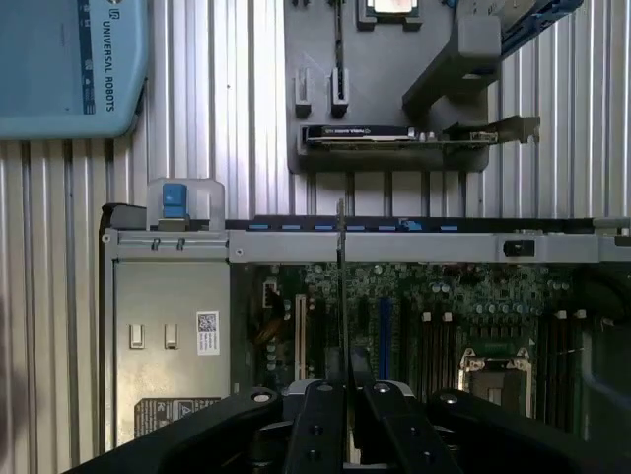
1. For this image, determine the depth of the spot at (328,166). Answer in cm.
around 38.9 centimetres
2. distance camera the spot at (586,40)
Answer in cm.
around 41.3 centimetres
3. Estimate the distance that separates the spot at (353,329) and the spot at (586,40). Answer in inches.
around 15.6 inches
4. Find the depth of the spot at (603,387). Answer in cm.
around 37.0 centimetres
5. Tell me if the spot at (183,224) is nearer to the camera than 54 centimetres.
yes
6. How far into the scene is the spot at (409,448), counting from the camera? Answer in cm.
around 7.7 centimetres
